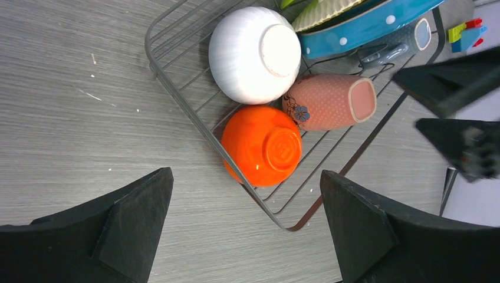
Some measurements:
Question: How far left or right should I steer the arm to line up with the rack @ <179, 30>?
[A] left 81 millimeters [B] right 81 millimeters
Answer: A

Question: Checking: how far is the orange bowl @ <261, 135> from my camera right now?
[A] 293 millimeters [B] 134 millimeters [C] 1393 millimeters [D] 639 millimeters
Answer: A

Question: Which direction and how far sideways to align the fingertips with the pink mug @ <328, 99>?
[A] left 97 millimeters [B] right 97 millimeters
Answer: B

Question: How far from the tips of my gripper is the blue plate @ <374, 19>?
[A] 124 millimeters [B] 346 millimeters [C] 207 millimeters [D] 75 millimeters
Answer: C

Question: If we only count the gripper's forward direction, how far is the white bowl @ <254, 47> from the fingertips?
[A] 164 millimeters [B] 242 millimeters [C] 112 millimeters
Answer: A

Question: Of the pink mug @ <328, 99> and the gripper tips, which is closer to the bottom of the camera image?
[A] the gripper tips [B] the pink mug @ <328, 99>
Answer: A

